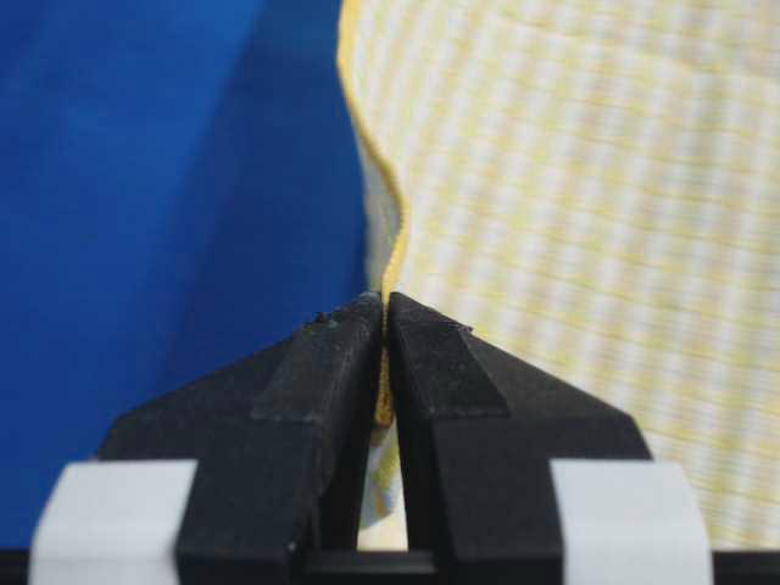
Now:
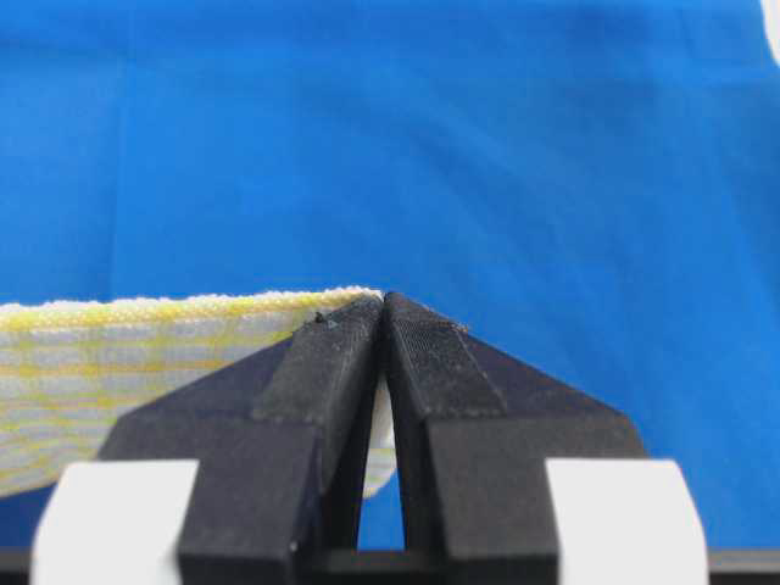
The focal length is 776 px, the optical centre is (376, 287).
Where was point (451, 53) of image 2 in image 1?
out of view
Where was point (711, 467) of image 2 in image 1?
out of view
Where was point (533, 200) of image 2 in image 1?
out of view
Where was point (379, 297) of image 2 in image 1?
moved
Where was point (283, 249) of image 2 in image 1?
out of view
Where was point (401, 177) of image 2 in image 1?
out of view
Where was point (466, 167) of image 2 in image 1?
out of view
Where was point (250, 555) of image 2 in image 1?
on the gripper
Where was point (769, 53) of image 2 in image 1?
out of view
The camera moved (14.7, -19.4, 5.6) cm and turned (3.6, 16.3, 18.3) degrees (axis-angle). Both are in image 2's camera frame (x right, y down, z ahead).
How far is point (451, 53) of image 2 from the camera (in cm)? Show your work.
In image 1: out of view, so can't triangulate
Depth ≈ 37.1 cm
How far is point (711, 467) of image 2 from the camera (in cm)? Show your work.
In image 1: out of view, so can't triangulate
Depth ≈ 29.7 cm
